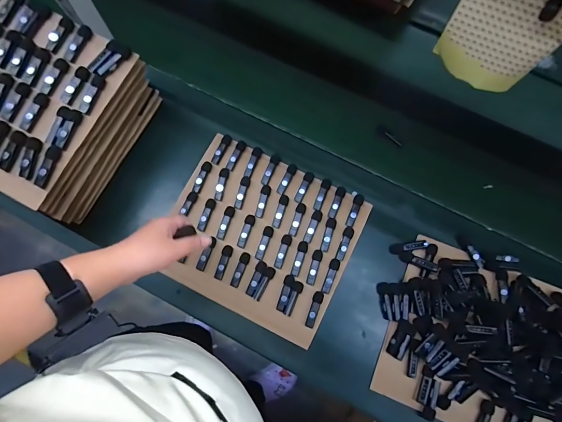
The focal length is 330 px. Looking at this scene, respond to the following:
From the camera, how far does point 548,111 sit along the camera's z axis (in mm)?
788

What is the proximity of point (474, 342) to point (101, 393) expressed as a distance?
0.551 meters

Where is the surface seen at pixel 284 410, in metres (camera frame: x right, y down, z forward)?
(0.011, 0.669, 1.111)

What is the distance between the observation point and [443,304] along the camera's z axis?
22.59 inches

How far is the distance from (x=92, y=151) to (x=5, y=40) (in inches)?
8.77

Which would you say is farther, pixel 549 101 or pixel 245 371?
pixel 245 371

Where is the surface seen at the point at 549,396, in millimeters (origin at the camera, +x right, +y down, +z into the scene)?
(441, 305, 544)

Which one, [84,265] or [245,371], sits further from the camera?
[245,371]

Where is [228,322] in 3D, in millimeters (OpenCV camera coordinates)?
(-96, 204, 610)

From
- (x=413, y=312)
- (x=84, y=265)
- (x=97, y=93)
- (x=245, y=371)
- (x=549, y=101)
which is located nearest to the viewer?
(x=84, y=265)

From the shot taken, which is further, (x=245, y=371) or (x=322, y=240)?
(x=245, y=371)

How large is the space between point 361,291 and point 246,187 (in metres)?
0.295

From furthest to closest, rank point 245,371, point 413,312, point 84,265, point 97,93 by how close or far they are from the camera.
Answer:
point 245,371 → point 413,312 → point 97,93 → point 84,265

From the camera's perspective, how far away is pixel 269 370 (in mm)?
1183

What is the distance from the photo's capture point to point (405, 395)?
1.890ft

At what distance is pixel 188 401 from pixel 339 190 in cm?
44.9

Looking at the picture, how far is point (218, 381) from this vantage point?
409 millimetres

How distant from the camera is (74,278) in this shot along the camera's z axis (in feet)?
1.143

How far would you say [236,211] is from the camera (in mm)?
643

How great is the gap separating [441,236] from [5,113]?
0.778 metres

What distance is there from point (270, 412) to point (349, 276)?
0.758 m

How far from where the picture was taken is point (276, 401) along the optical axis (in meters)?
1.172

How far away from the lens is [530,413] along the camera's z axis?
1.779ft
